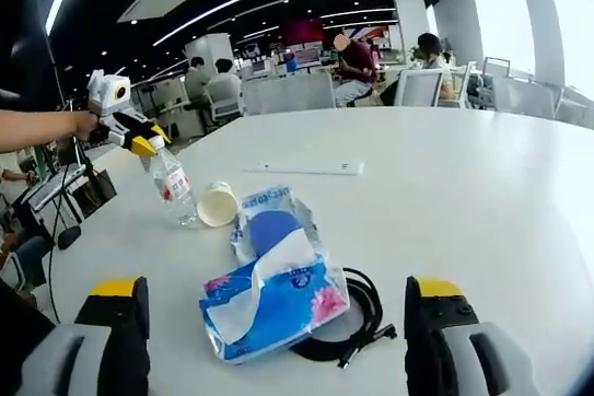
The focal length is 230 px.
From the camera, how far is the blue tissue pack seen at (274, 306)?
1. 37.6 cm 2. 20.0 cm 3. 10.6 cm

2.

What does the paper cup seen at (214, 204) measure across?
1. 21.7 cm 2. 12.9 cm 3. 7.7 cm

3.

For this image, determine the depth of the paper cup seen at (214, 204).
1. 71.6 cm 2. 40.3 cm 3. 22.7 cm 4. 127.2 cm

2.

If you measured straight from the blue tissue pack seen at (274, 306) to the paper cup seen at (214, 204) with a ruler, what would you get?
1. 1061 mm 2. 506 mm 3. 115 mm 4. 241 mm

4.

